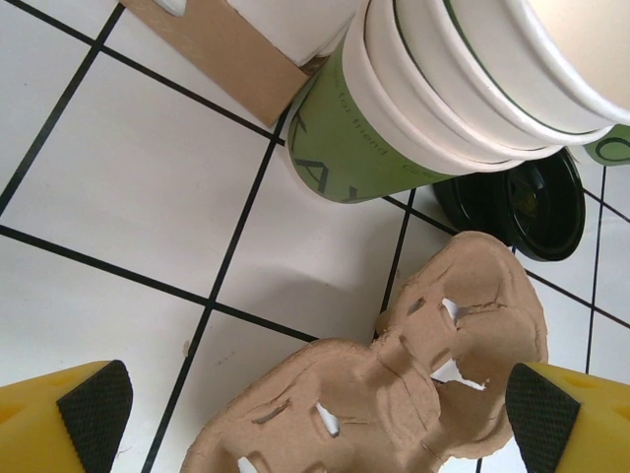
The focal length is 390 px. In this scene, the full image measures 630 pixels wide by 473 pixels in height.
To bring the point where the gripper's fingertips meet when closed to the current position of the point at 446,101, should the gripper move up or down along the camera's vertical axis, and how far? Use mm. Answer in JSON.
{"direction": "up", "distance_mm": 74}

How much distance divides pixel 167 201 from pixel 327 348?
107 mm

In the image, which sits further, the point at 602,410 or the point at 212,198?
the point at 212,198

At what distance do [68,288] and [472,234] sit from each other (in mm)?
206

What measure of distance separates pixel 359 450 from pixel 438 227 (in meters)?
0.148

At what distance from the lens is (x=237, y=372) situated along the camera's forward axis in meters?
0.197

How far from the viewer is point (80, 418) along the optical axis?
7.7 cm

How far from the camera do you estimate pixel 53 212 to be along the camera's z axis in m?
0.174

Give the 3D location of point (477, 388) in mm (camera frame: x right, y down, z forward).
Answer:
(97, 88, 228)

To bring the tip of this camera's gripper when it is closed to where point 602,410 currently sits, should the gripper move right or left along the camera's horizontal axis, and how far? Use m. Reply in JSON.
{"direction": "right", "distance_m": 0.050}

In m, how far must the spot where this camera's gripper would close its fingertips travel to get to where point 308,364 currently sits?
0.076

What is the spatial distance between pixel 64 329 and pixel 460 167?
0.176 m

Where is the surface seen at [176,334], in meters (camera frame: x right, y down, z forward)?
(-0.066, 0.046, 0.187)

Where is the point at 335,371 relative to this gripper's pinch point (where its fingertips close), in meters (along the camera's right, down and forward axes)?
(0.009, 0.031, 0.096)

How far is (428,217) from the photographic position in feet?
0.868

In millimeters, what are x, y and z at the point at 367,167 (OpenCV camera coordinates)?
(23, -30, 165)

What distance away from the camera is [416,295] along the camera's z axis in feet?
0.645

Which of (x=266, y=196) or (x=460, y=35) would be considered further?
(x=266, y=196)

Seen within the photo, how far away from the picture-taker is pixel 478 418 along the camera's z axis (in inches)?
8.32

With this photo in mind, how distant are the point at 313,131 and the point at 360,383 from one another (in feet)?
0.398

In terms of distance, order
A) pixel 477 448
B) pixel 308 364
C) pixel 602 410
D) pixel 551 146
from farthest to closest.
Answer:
1. pixel 477 448
2. pixel 308 364
3. pixel 551 146
4. pixel 602 410

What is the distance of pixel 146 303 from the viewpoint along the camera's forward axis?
0.184 m

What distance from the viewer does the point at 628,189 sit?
1.234 feet

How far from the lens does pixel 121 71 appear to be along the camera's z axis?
0.642 feet

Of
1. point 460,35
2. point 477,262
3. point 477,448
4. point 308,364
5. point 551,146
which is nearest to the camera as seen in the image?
point 460,35

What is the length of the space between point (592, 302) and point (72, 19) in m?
0.412

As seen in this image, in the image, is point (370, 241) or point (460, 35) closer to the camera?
point (460, 35)
